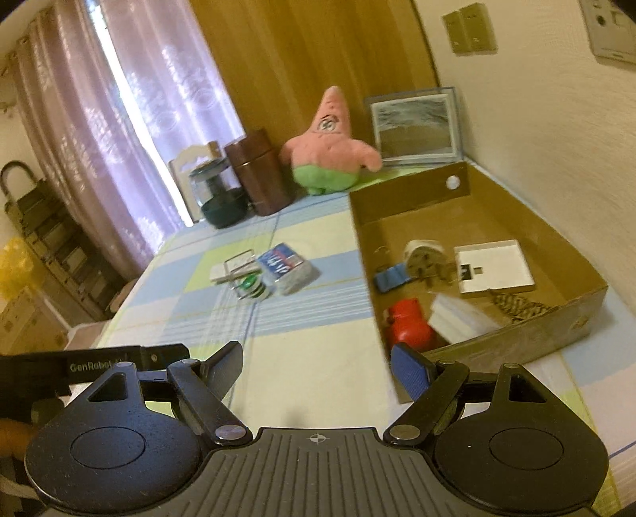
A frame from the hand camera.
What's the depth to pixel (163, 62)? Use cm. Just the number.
112.9

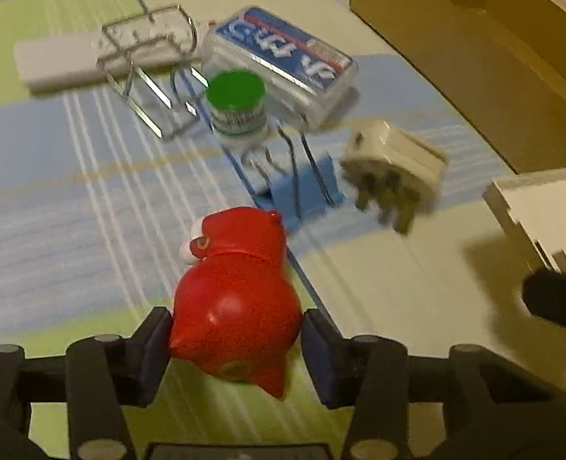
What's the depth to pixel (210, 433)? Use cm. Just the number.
15.8

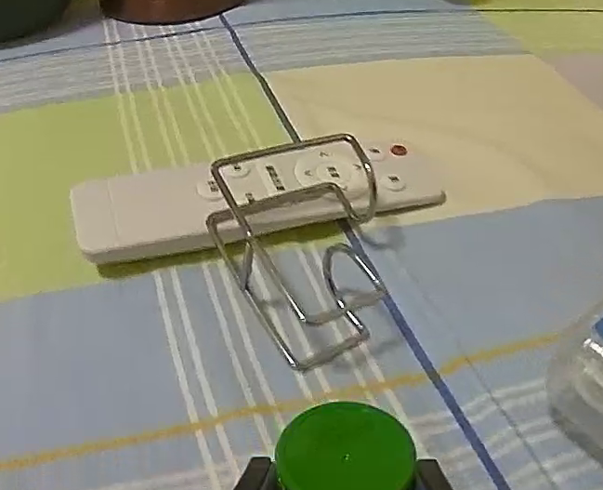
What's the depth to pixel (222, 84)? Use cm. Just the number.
36.1

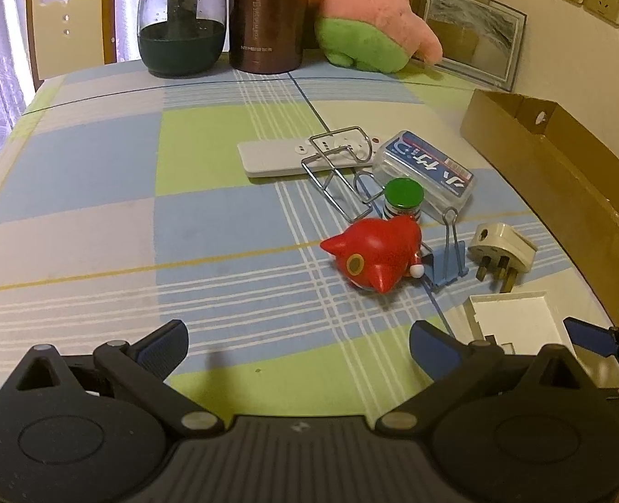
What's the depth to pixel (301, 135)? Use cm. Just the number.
33.1

